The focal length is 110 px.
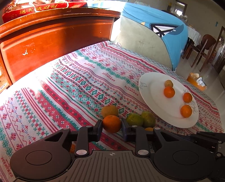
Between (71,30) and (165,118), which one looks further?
(71,30)

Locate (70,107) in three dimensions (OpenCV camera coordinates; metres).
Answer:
(-0.080, 0.020, 0.186)

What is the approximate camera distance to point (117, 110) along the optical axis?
182 millimetres

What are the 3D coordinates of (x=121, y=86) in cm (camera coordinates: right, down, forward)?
(2.0, -2.6, 24.9)

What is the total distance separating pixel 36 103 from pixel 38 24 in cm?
18.5

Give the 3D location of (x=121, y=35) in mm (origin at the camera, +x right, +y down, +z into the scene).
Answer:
(36, -281, 417)

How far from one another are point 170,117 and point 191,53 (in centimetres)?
301.7

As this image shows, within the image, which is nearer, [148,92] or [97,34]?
[148,92]

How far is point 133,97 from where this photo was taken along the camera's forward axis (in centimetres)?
23.4

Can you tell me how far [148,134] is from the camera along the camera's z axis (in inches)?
3.63

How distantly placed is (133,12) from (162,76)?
29.1 centimetres

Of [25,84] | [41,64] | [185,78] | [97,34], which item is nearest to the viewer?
[25,84]

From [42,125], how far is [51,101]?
5.4 cm

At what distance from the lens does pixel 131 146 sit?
0.158m

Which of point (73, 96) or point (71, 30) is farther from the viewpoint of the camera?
point (71, 30)

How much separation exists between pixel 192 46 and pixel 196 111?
2161mm

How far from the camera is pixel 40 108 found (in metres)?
0.168

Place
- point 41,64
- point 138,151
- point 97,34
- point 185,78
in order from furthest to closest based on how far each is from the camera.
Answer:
point 185,78 > point 97,34 > point 41,64 > point 138,151

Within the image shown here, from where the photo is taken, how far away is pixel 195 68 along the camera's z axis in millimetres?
1625

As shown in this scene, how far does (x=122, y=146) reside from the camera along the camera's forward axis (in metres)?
0.156

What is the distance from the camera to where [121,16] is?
359mm

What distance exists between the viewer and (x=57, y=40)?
0.232 m

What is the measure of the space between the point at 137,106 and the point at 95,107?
0.089 meters
